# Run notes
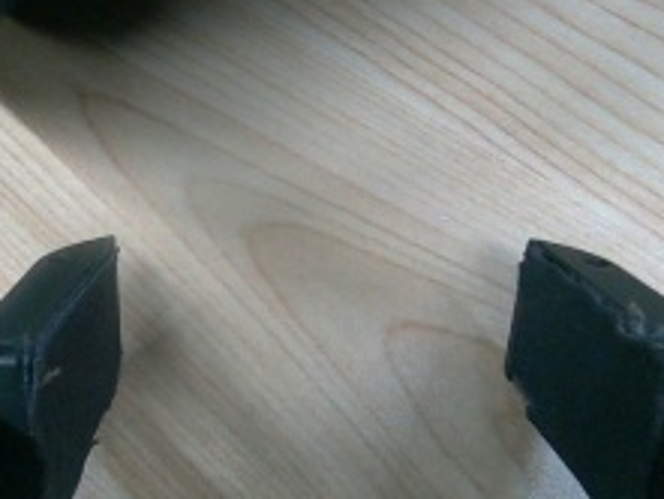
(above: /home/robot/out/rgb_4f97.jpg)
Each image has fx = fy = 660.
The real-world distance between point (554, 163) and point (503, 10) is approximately 4.0 centimetres.
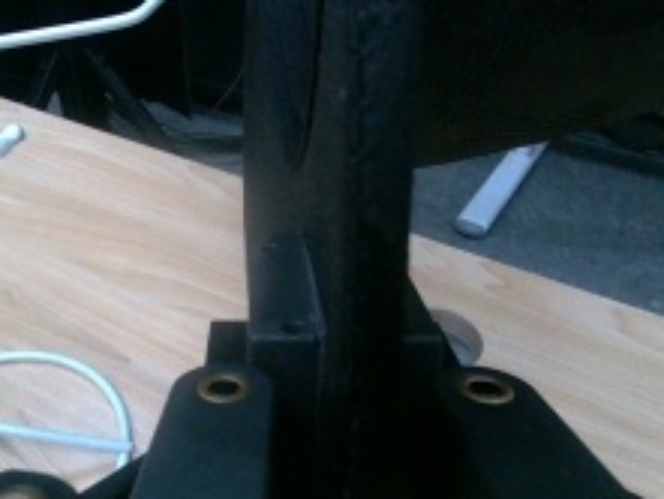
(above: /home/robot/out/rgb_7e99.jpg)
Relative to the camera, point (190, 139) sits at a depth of 165.6 centimetres.
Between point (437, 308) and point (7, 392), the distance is 24.9 centimetres.
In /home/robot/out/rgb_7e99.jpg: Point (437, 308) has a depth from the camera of 40.2 centimetres.
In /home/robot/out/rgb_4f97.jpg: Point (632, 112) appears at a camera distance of 14.2 centimetres.
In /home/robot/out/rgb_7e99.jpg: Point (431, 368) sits 8.0 centimetres from the camera.
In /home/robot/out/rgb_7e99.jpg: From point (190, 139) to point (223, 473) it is 166.4 centimetres.
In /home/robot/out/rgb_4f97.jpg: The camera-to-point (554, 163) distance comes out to 13.4 centimetres.
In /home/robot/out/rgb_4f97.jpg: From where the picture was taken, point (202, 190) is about 12.3 centimetres away.
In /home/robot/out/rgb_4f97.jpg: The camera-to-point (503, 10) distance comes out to 15.1 centimetres.
